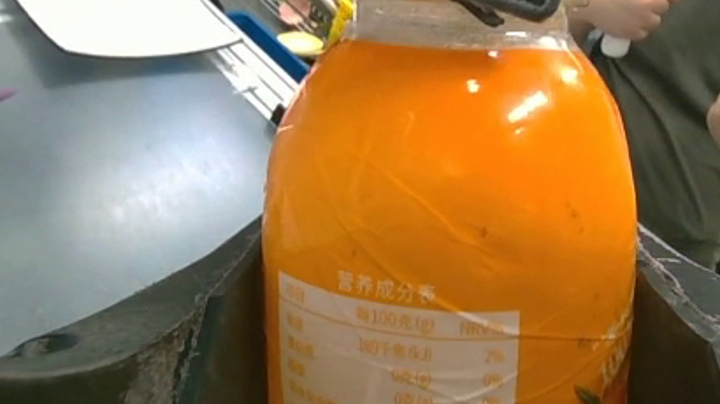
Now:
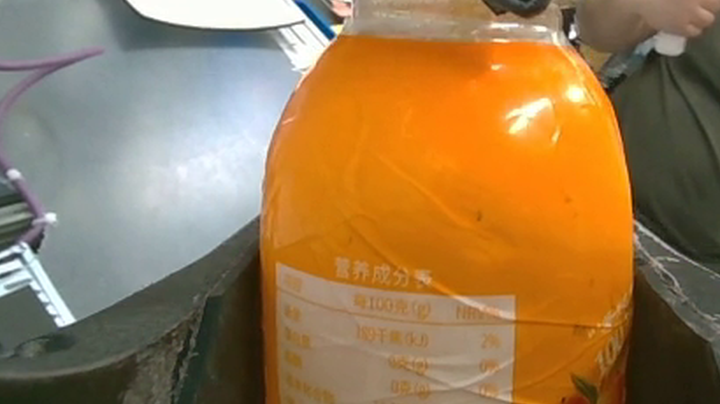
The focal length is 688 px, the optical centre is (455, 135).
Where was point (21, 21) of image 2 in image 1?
out of view
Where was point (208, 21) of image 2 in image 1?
[137, 50]
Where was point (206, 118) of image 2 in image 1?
[141, 153]
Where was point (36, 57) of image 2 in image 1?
out of view
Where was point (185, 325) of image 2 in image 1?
on the gripper
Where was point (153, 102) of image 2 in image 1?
[82, 142]
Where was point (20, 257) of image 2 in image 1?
out of view
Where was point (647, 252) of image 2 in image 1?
on the gripper
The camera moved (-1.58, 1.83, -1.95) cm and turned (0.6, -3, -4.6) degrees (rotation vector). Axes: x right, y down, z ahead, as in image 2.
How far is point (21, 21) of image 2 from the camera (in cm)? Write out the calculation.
Match in image 1: out of view, so can't triangulate
Estimated depth ~ 62.9 cm
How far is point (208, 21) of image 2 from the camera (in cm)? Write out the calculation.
Match in image 1: (137, 50)
Lens distortion: small
Without the rotation = (137, 50) rotated by (-0.6, 3, 4.6) degrees = (187, 36)
Parallax in x = 187 - 208 = -21 px
Pixels from centre = 187 - 455 = -268 px
Depth = (focal length * move right - pixels from centre * move ahead) / parallax = (688 * (-1.58) - (-268) * (-1.95)) / (-21) = (-1087.04 - 522.6) / (-21) = -1609.64 / (-21) = 76.6 cm
